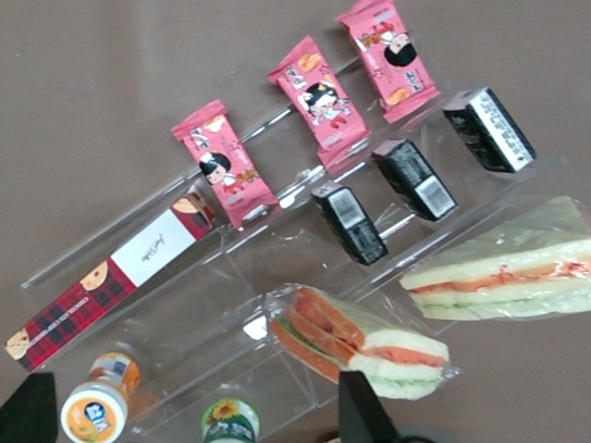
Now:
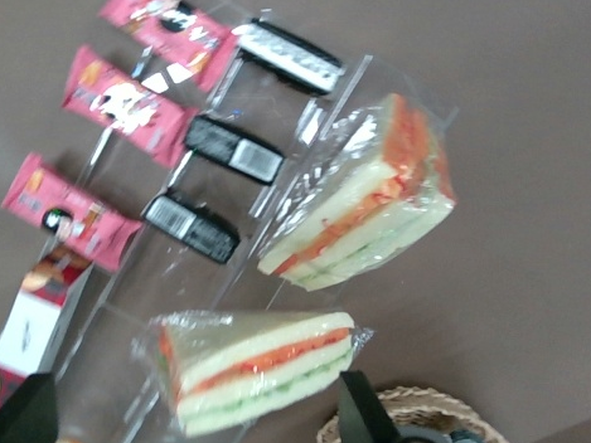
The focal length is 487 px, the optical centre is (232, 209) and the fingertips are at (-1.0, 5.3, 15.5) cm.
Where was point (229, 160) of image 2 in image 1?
[416, 186]
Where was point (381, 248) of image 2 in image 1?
[538, 306]
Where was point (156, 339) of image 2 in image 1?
[291, 301]
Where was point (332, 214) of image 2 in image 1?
[516, 264]
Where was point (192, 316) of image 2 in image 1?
[329, 294]
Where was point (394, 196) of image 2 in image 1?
[590, 271]
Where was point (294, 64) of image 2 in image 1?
[501, 138]
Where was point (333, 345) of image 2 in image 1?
[433, 368]
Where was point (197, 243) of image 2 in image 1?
[355, 238]
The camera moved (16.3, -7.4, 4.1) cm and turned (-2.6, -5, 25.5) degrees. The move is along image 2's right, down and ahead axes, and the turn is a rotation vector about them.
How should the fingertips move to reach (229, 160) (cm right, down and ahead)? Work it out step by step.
In image 1: (416, 186)
Lens distortion: small
Without the rotation = (416, 186) rotated by (2.6, 5, -25.5) degrees = (432, 73)
Disparity in x = 432 - 229 = 203 px
Pixels from centre = 432 - 232 = 200 px
Depth = (focal length * move right - pixels from centre * move ahead) / disparity = (487 * 16.3 - 200 * 4.1) / 203 = (7938.1 - 820) / 203 = 7118.1 / 203 = 35.1 cm
Right of the camera = (x - centre x) * depth / focal length = (229 - 232) * 35.1 / 487 = -0.2 cm
Down from the camera = (y - centre y) * depth / focal length = (160 - 209) * 35.1 / 487 = -3.5 cm
From the fingertips = (right, down, depth) - fingertips = (-0.2, -3.5, 35.1) - (-1.0, 5.3, 15.5) = (0.8, -8.8, 19.6) cm
Between the fingers? no
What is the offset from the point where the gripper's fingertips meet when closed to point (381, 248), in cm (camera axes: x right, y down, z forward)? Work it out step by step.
In image 1: (538, 306)
Lens distortion: small
Without the rotation = (538, 306) rotated by (2.6, 5, -25.5) degrees = (607, 130)
Disparity in x = 607 - 381 = 226 px
Pixels from centre = 607 - 232 = 375 px
Depth = (focal length * move right - pixels from centre * move ahead) / disparity = (487 * 16.3 - 375 * 4.1) / 226 = (7938.1 - 1537.5) / 226 = 6400.6 / 226 = 28.3 cm
Right of the camera = (x - centre x) * depth / focal length = (381 - 232) * 28.3 / 487 = 8.7 cm
Down from the camera = (y - centre y) * depth / focal length = (248 - 209) * 28.3 / 487 = 2.3 cm
From the fingertips = (right, down, depth) - fingertips = (8.7, 2.3, 28.3) - (-1.0, 5.3, 15.5) = (9.7, -3.0, 12.8) cm
Between the fingers? no
